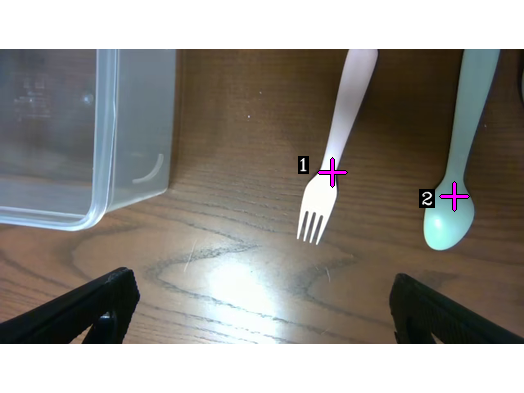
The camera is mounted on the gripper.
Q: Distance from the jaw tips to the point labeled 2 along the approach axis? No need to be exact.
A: roughly 109mm
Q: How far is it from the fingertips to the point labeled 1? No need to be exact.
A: roughly 143mm
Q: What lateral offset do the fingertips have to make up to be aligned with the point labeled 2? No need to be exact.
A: right 146mm
